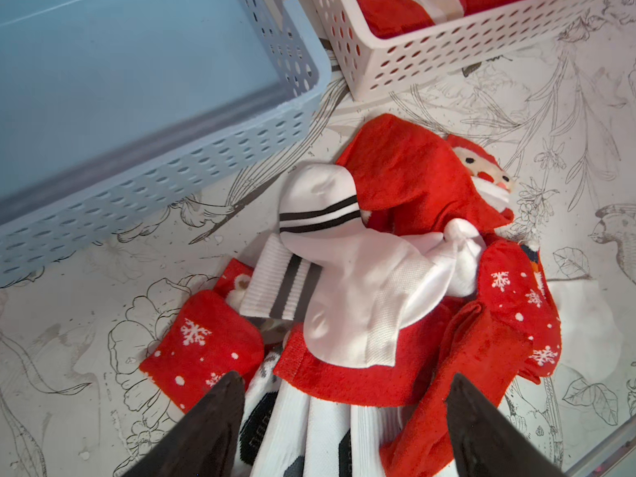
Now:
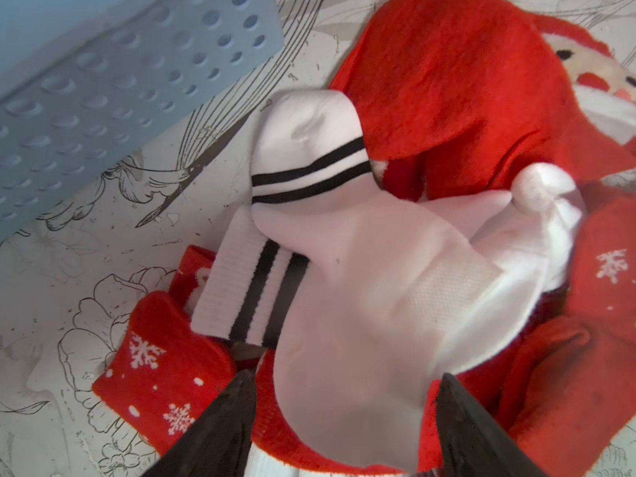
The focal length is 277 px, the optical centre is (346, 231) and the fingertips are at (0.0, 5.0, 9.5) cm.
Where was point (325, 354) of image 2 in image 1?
[343, 311]
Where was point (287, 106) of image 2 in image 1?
[310, 172]
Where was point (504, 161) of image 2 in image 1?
[439, 216]
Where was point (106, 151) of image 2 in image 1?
[185, 189]
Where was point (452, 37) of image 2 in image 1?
[410, 147]
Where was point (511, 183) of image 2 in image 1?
[443, 229]
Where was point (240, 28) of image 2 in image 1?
[291, 127]
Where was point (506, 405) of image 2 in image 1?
[442, 354]
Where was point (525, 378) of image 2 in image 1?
[451, 336]
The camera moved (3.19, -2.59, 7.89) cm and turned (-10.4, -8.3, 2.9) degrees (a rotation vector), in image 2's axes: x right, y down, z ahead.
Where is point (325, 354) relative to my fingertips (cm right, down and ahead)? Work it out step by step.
Match in image 1: (343, 311)
Lens distortion: small
Corrected for the turn = (343, 311) rotated by (10.4, 8.3, -2.9) degrees = (386, 258)
Shift in y = 258 - 354 = -96 px
Pixels from centre = 258 - 231 = 27 px
Depth = (focal length * move down - pixels from centre * move ahead) / shift = (277 * (-2.59) - 27 * 7.89) / (-96) = (-717.43 - 213.03) / (-96) = -930.46 / (-96) = 9.7 cm
Right of the camera: about -0.7 cm
Down from the camera: about 4.0 cm
Offset = (right, down, depth) - fingertips = (-0.7, 4.0, 9.7) - (0.0, 5.0, 9.5) = (-0.7, -1.0, 0.2) cm
Between the fingers? maybe
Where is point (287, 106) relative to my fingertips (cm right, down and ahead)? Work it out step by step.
Match in image 1: (310, 172)
Lens distortion: small
Corrected for the turn = (310, 172) rotated by (10.4, 8.3, -2.9) degrees = (345, 118)
Shift in x = 345 - 287 = 58 px
Pixels from centre = 345 - 346 = -1 px
Depth = (focal length * move right - pixels from centre * move ahead) / shift = (277 * 3.19 - (-1) * 7.89) / 58 = (883.63 - (-7.89)) / 58 = 891.52 / 58 = 15.4 cm
Right of the camera: about -3.3 cm
Down from the camera: about -6.5 cm
Offset = (right, down, depth) - fingertips = (-3.3, -6.5, 15.4) - (0.0, 5.0, 9.5) = (-3.3, -11.5, 5.9) cm
Between the fingers? no
